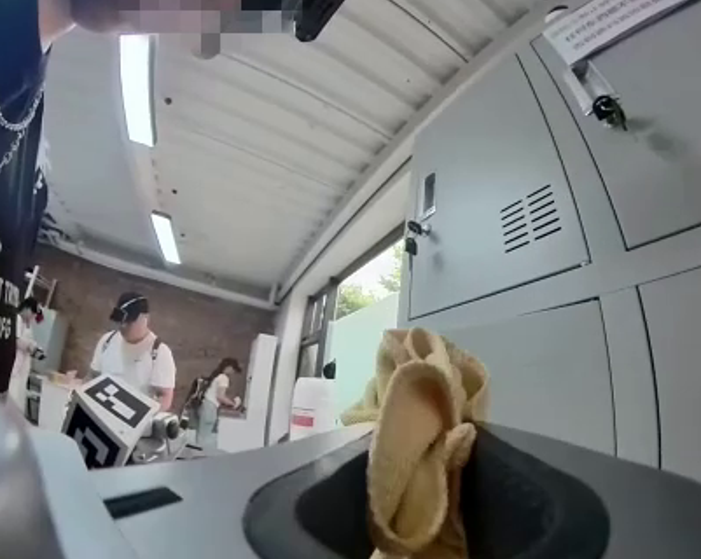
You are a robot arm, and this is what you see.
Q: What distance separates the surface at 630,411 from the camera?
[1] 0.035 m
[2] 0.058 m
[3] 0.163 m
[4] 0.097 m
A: 4
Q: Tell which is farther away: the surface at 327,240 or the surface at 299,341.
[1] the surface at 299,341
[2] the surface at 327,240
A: 1
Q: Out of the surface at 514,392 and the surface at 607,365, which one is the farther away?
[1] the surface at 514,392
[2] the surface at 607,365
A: 1
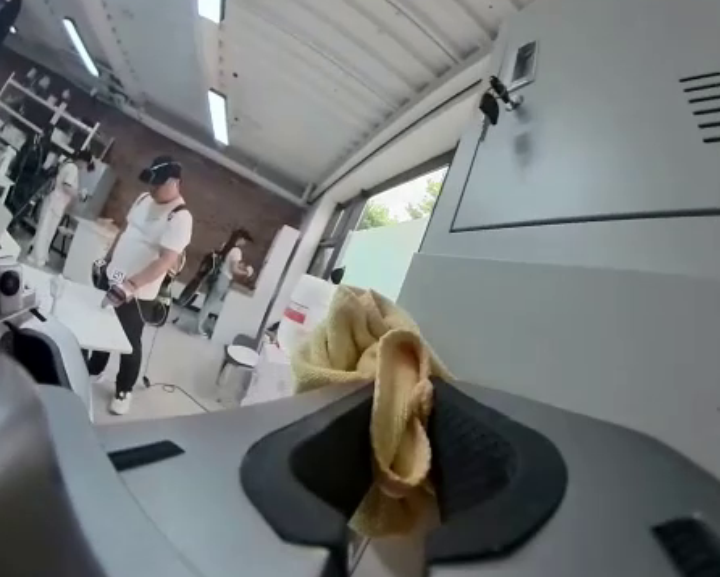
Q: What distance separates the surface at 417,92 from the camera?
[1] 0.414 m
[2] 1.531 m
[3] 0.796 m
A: 2
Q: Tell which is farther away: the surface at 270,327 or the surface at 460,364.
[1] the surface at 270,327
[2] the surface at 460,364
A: 1
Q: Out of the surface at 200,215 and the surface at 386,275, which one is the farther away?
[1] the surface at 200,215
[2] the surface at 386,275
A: 1
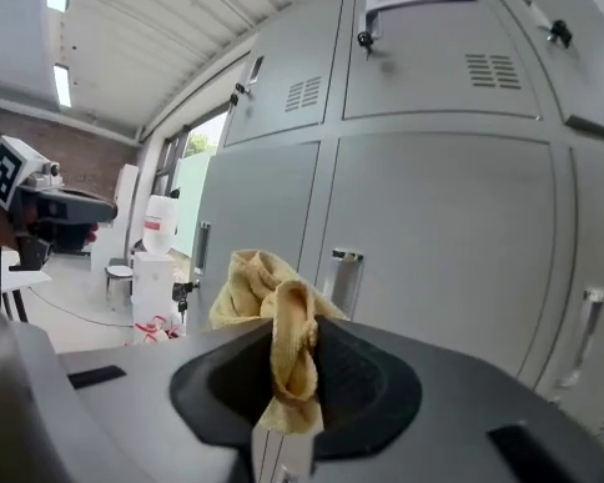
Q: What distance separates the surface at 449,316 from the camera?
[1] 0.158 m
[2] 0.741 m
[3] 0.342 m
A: 1
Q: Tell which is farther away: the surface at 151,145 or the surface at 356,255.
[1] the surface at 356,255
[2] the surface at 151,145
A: 2
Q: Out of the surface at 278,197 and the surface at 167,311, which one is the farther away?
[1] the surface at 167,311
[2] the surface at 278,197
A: 1
